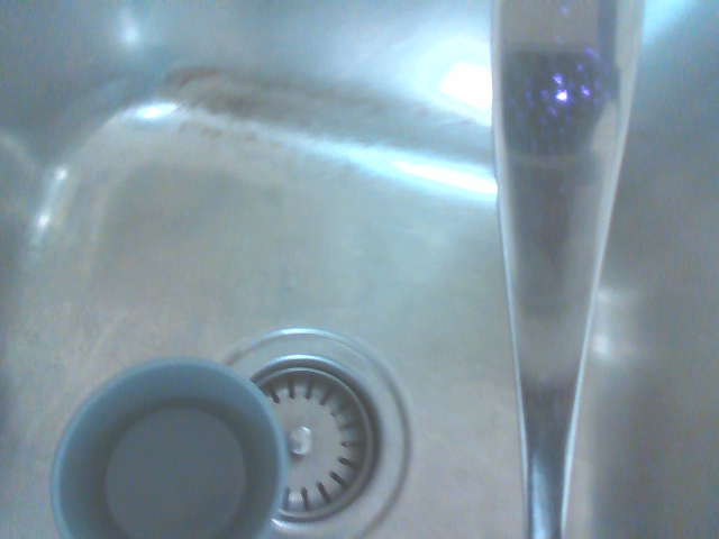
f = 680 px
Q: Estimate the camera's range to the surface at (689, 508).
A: around 34.6 centimeters
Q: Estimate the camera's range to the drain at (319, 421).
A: around 39.2 centimeters
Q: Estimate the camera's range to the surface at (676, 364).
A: around 37.2 centimeters
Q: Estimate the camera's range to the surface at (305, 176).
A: around 42.9 centimeters
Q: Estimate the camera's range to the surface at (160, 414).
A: around 33.3 centimeters
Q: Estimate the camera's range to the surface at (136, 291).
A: around 39.3 centimeters
